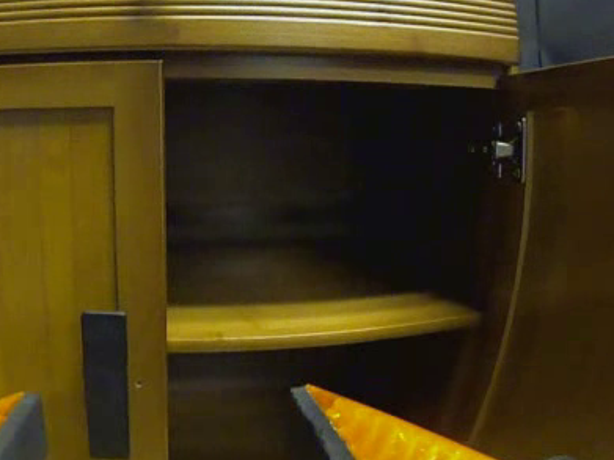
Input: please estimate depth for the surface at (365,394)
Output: 0.695 m
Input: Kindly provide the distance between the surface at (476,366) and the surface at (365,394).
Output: 0.314 m
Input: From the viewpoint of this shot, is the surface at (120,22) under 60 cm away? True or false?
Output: True
